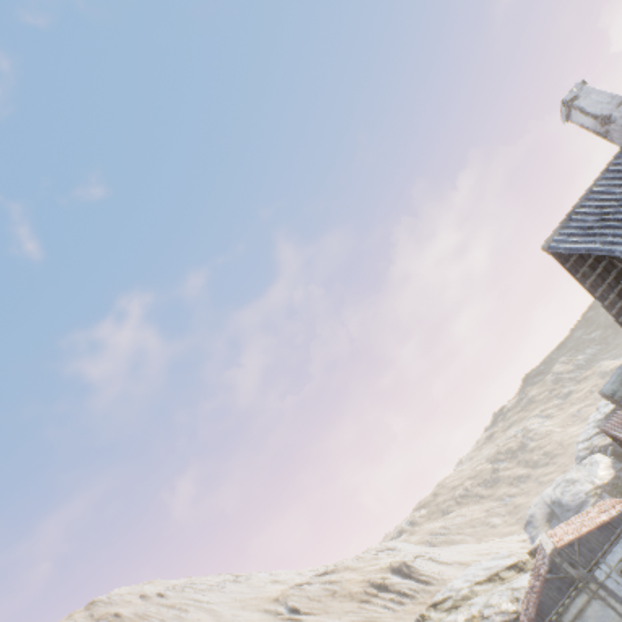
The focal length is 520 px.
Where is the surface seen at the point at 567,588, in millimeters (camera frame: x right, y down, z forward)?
(10605, 11498, 20629)

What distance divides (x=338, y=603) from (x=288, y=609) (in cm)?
799

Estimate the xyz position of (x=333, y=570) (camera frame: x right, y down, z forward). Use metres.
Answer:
(3.43, 38.05, 73.97)

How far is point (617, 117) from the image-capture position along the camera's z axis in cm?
1496

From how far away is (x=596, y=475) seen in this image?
132ft

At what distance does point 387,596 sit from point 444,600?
27989 mm

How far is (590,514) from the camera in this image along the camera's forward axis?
27.1m

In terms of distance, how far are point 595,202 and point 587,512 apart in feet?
74.6

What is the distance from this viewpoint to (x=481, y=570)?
123 ft

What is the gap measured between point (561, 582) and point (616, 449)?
2519 cm

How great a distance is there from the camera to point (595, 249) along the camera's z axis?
1278 centimetres

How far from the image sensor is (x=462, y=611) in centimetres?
3308

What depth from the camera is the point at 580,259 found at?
47.4 ft

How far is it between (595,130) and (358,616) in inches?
2361

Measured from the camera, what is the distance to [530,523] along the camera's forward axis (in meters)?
43.3

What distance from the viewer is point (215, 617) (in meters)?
70.7

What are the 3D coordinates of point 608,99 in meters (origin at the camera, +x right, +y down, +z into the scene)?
(8.74, -6.14, 15.28)
